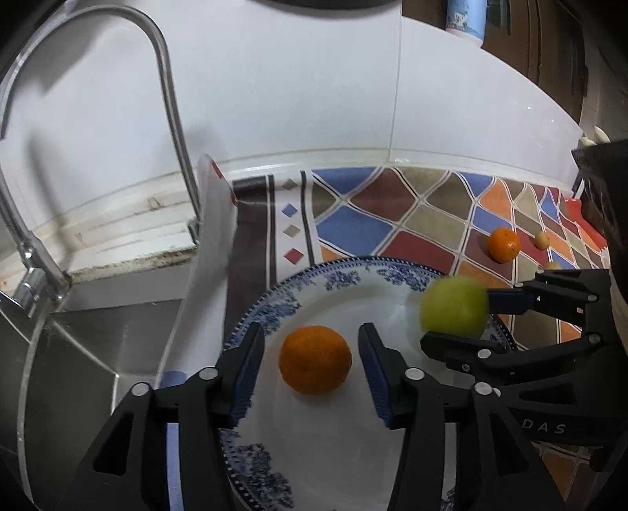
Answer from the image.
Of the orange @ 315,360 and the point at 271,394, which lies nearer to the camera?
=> the orange @ 315,360
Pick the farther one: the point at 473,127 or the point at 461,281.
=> the point at 473,127
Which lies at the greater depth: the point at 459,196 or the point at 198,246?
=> the point at 459,196
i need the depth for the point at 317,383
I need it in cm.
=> 9.8cm
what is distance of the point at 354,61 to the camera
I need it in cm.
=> 18.8cm
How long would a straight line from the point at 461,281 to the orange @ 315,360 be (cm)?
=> 10.7cm
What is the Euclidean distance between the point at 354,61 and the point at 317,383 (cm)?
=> 29.0cm
